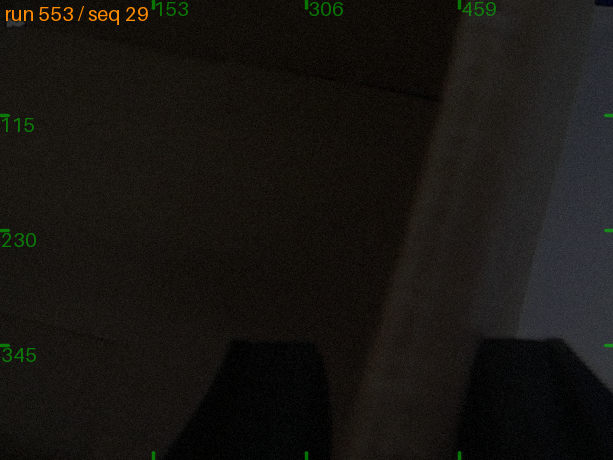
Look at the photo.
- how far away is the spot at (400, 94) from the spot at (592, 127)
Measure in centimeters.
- ~35.6 cm
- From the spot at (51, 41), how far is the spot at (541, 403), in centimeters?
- About 33.9 cm, straight-line.
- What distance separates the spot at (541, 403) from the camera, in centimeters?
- That's 9.0 cm.
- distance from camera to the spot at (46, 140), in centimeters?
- About 36.7 cm.
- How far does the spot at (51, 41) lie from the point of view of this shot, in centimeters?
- About 38.0 cm from the camera.
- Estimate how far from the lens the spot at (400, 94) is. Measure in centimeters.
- 34.4 cm, roughly.
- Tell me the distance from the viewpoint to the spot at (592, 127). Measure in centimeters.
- About 64.3 cm from the camera.
